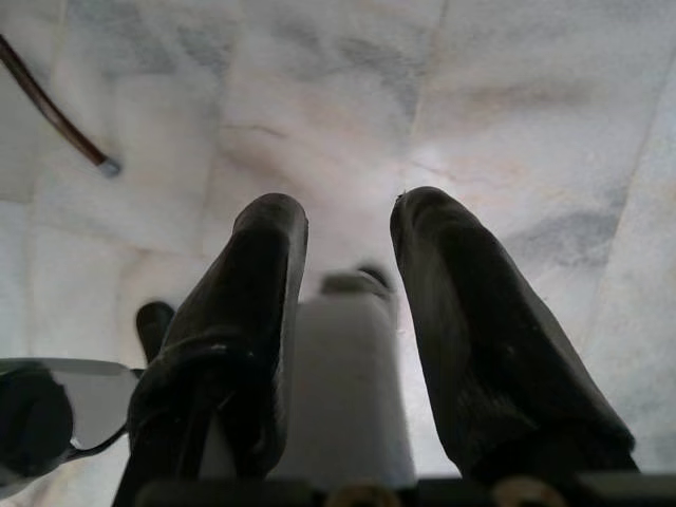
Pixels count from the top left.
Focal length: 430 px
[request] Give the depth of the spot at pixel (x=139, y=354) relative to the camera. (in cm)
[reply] 66.9 centimeters
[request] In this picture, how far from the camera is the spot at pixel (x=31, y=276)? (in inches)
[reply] 26.4 inches
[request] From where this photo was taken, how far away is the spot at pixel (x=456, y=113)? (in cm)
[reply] 62.8 centimeters
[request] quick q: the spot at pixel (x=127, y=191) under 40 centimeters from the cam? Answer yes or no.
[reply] no
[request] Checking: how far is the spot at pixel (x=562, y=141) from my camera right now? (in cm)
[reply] 62.3 centimeters
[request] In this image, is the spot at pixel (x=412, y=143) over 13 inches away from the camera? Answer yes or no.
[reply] yes
